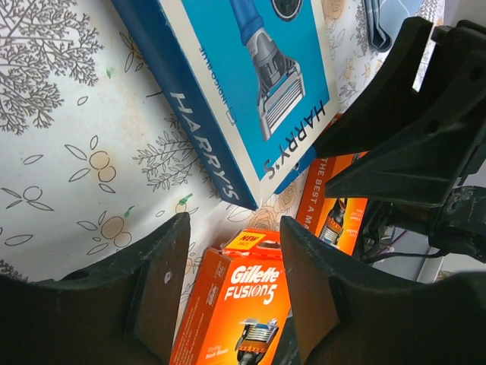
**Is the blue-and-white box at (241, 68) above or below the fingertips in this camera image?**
Above

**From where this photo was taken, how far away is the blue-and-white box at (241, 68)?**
Approx. 0.149 metres

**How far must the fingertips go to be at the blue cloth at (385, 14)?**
Approx. 0.291 metres

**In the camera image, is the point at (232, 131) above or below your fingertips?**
Above

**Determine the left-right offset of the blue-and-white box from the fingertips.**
Right 0.003 metres

